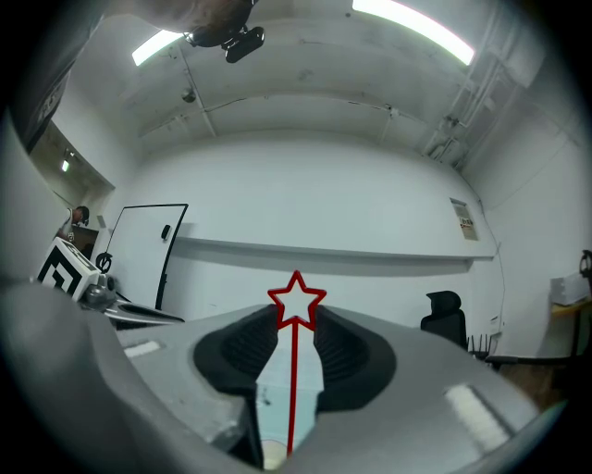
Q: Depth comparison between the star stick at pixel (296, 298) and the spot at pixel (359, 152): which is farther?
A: The spot at pixel (359, 152)
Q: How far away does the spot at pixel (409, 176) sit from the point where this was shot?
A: 1.330 m
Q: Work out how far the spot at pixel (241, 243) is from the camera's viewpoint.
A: 1.019 m
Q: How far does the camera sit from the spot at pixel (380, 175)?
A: 1.311 m
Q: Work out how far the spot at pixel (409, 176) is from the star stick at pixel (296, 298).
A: 1.818 m
